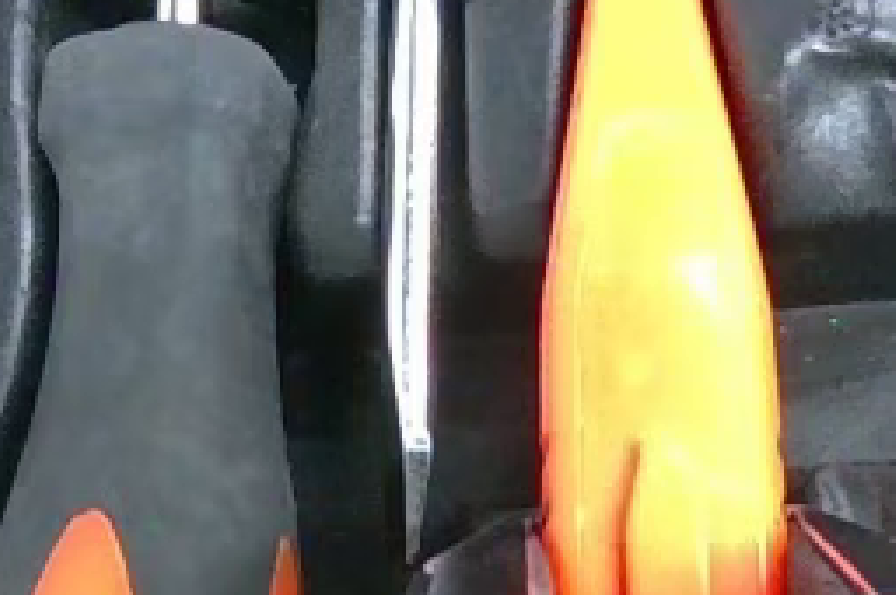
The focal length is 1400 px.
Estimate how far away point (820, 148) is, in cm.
11.0
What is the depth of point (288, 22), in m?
0.129
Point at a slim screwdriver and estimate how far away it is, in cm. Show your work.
Position in the image: (663, 523)
Edge pixels: (545, 511), (786, 501)
Apparent span = sqrt((786 - 545)**2 + (511 - 501)**2) = 241 px
Actual span ~ 1.6 cm
Distance = focal length * actual span / apparent span = 1400 * 1.6 / 241 = 9.3 cm
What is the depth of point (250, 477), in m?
0.109
